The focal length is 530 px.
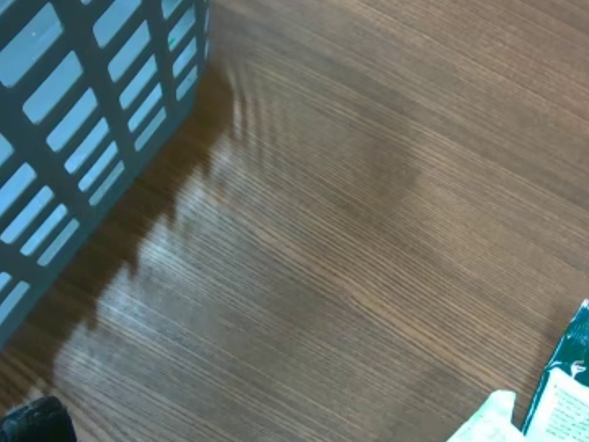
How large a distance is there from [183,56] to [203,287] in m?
0.13

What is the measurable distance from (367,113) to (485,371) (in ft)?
0.60

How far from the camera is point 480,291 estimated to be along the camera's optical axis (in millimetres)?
317

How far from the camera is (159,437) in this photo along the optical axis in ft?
0.94

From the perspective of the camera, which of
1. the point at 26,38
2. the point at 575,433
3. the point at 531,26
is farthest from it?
the point at 531,26

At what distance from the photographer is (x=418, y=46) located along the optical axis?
380 millimetres

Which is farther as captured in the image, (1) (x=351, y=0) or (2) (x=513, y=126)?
(1) (x=351, y=0)

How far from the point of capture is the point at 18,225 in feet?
0.74

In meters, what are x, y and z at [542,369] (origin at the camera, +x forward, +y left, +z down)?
(0.301, -0.149, 0.089)

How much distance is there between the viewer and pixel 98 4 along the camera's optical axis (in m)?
0.19

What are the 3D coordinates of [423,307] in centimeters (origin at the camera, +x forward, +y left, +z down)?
(31.2, -7.8, 5.2)

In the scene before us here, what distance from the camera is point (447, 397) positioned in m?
0.29

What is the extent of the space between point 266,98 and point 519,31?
0.657 feet

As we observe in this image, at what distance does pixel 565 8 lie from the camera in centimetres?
39.8

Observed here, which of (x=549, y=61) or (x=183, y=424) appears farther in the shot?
(x=549, y=61)

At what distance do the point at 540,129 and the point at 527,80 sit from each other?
4.1 cm

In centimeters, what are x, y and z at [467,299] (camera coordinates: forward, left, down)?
(31.5, -10.6, 4.8)

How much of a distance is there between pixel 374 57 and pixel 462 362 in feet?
0.71

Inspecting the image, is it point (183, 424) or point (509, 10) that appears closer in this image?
point (183, 424)

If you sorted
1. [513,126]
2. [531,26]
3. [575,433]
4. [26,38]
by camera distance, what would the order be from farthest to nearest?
[531,26]
[513,126]
[575,433]
[26,38]

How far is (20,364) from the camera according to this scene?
0.30m

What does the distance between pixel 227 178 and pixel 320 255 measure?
76 millimetres

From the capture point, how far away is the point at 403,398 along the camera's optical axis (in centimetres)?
29.3
